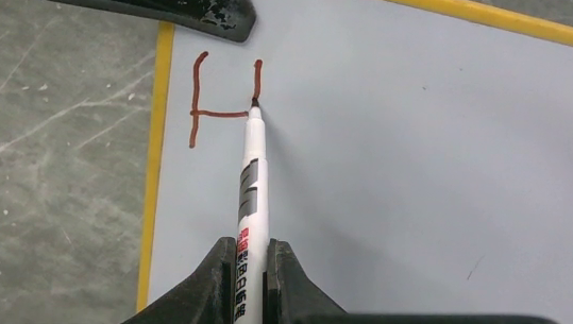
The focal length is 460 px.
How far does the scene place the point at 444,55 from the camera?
7.74 inches

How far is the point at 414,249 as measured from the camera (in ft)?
0.878

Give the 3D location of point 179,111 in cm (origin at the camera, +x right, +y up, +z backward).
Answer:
(-4.7, 2.2, -20.4)

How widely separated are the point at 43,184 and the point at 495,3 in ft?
1.614

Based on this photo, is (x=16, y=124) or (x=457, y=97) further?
(x=16, y=124)

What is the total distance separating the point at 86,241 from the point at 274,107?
0.220m

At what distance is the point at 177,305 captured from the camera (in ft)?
0.297

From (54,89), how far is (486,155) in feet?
1.051

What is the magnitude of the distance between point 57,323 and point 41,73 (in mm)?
196

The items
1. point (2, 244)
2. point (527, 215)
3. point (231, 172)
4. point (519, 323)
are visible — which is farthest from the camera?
point (2, 244)

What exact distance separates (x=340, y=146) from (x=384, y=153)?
22 mm

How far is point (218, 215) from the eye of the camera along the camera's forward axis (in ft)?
0.790

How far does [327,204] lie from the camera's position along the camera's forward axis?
0.794ft

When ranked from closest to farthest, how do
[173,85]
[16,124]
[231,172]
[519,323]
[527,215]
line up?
[519,323]
[173,85]
[231,172]
[527,215]
[16,124]

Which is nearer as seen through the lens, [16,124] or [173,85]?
[173,85]

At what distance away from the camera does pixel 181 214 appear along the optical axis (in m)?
0.238

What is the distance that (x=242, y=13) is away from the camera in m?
0.171

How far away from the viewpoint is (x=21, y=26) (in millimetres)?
374

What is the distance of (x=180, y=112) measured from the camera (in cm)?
20.4

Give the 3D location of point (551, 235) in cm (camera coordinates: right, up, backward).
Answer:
(15.5, -4.3, -27.0)

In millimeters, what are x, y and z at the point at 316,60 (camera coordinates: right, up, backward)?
(12, 42, -194)

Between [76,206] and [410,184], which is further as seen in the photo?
[76,206]

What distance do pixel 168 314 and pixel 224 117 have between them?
0.429 feet
